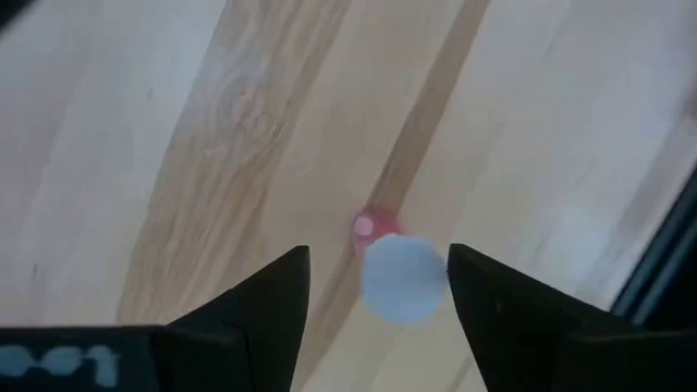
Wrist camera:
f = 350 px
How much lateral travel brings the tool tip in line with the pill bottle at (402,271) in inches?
right by 0.2
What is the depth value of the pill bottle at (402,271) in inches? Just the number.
4.3
